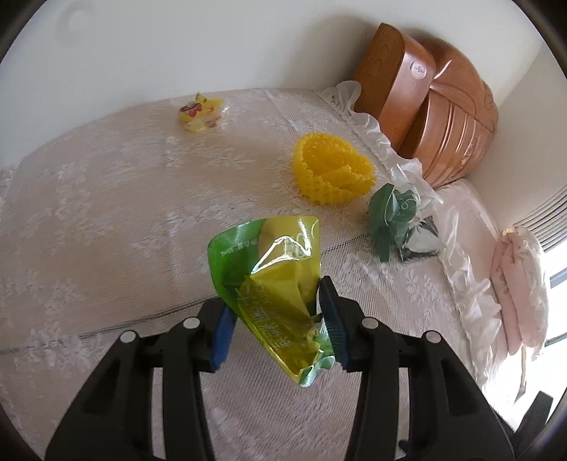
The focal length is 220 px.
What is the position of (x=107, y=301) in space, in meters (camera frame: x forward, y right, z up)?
(0.125, -0.135, -0.055)

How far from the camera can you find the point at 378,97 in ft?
0.980

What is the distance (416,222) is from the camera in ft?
0.688

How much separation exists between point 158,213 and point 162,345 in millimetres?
135

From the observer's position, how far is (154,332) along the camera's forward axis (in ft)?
0.419

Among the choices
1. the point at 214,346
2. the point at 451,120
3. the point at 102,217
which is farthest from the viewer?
the point at 451,120

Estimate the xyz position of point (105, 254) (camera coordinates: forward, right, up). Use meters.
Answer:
(0.140, -0.147, -0.020)

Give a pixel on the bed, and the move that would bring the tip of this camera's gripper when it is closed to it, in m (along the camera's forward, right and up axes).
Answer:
[106, 213], offset (0.025, -0.160, 0.051)

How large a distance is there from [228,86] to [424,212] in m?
0.351

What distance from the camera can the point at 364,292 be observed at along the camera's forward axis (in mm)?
186

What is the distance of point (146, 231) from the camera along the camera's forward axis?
0.160 meters

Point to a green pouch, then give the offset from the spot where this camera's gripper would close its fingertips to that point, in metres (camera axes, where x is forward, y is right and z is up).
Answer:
(273, 280), offset (-0.039, -0.003, 0.014)

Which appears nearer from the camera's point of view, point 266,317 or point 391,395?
point 391,395

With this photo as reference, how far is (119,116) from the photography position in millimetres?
216

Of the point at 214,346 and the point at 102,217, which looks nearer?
the point at 214,346

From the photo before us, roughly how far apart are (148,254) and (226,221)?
0.239 feet

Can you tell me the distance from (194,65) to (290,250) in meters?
0.306

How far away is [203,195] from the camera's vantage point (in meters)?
0.190

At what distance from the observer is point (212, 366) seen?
6.2 centimetres
